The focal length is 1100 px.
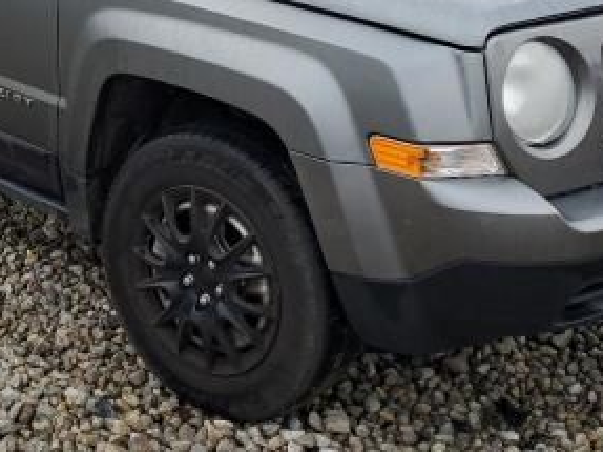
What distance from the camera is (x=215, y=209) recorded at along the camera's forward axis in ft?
9.38

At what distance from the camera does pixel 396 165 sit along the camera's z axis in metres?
2.47

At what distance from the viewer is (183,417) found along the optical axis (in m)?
3.15

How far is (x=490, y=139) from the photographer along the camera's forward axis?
8.07 feet

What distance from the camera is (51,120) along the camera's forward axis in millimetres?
3264

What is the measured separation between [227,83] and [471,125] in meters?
0.63

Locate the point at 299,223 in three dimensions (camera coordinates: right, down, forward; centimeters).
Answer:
(-1, -1, 270)

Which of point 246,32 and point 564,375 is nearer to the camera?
point 246,32

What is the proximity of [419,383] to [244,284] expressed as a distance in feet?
2.43

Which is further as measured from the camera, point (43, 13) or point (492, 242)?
point (43, 13)

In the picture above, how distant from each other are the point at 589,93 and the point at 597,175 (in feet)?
0.65

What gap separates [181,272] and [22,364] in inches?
28.9

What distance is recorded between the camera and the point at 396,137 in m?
2.45

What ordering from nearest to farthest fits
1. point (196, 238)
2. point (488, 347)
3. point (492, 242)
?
1. point (492, 242)
2. point (196, 238)
3. point (488, 347)

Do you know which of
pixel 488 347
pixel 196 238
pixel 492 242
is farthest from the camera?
pixel 488 347

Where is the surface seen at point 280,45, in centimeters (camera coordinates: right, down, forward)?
(-5, -44, 263)

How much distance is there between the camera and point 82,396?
3240mm

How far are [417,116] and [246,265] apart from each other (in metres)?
0.69

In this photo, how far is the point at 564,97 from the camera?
258 cm

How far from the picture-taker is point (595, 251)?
255 centimetres

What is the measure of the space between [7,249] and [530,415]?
2072 mm

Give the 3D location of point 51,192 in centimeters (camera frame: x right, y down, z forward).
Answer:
(-79, -10, 342)
